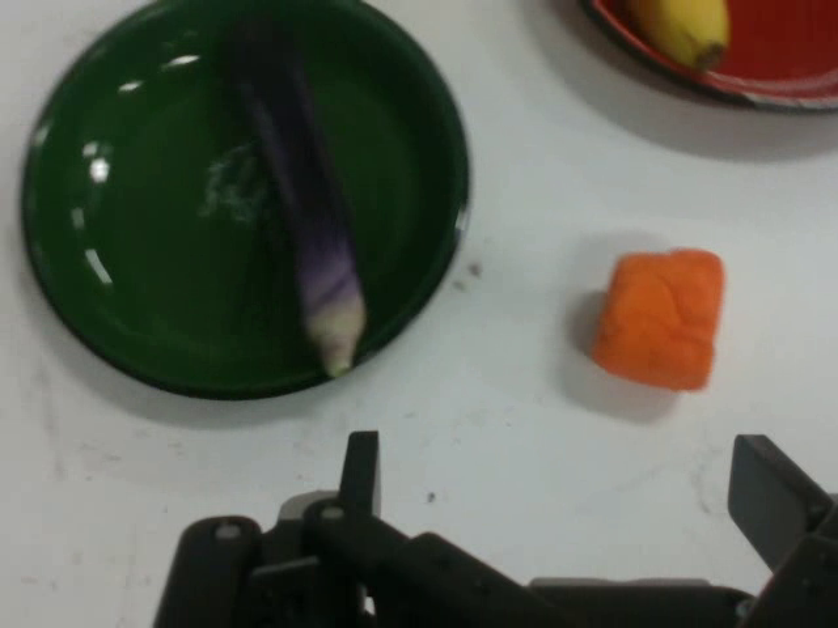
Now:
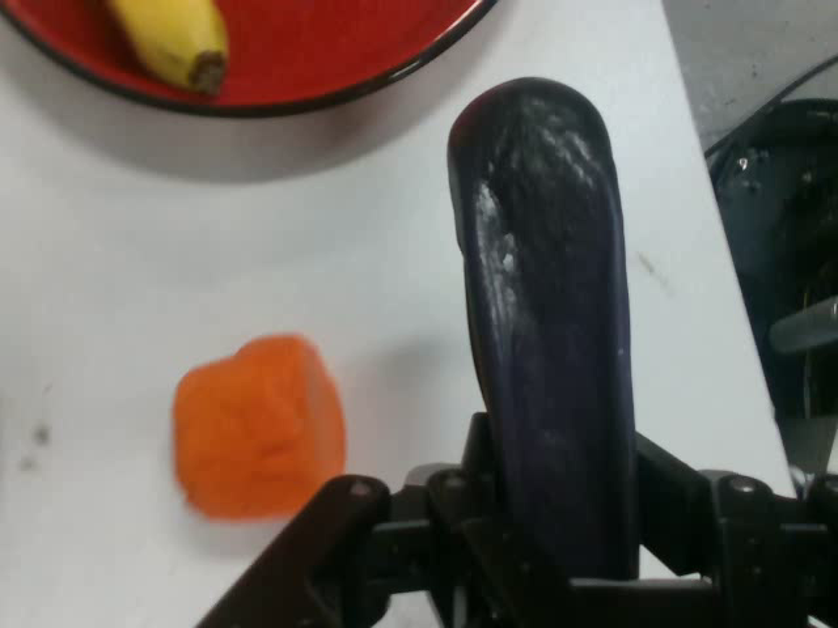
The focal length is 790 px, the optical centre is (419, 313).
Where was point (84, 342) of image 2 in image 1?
[526, 218]
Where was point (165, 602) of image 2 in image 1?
[526, 418]
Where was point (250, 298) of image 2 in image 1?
[657, 232]
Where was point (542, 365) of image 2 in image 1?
out of view
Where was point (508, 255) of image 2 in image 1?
out of view
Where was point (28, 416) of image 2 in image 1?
[470, 254]
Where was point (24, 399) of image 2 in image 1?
[471, 241]
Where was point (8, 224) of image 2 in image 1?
[499, 121]
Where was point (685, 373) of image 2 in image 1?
out of view
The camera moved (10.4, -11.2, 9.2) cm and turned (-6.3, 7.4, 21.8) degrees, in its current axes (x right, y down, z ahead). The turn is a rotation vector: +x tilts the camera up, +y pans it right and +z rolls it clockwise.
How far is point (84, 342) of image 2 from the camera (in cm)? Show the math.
Same point in image 1: (526, 218)
Lens distortion: small
Corrected for the turn = (526, 218) rotated by (6.3, -7.4, -21.8) degrees = (367, 117)
Shift in x = 367 - 84 = 283 px
Pixels from centre = 367 - 419 = -52 px
Depth = (focal length · move right - pixels from centre · move ahead) / shift = (790 · 10.4 - (-52) · 9.2) / 283 = (8216 - (-478.4)) / 283 = 8694.4 / 283 = 30.7 cm
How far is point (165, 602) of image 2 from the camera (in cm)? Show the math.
Same point in image 1: (526, 418)
Lens distortion: small
Corrected for the turn = (526, 418) rotated by (6.3, -7.4, -21.8) degrees = (440, 304)
Shift in y = 304 - 602 = -298 px
Pixels from centre = 304 - 313 = -9 px
Depth = (focal length · move down - pixels from centre · move ahead) / shift = (790 · (-11.2) - (-9) · 9.2) / (-298) = (-8848 - (-82.8)) / (-298) = -8765.2 / (-298) = 29.4 cm
